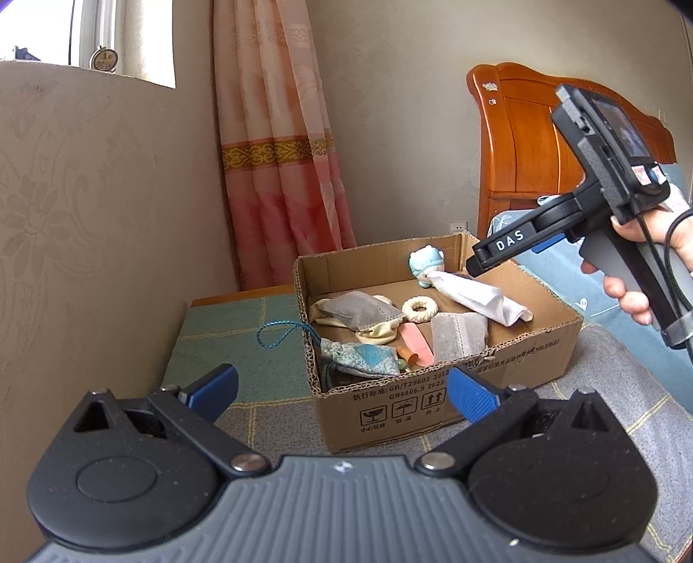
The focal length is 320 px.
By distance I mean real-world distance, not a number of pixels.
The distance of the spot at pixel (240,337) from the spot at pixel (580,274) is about 83.6 cm.
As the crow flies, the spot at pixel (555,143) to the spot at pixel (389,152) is 73.7 cm.
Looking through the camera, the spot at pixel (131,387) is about 27.3 cm away.
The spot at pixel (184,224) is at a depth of 49.7 cm.
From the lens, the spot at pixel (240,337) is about 39.2 cm away.
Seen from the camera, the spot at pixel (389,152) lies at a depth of 116.9 cm.
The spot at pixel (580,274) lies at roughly 69.9 cm from the camera.
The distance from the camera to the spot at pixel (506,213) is 110.0 cm.
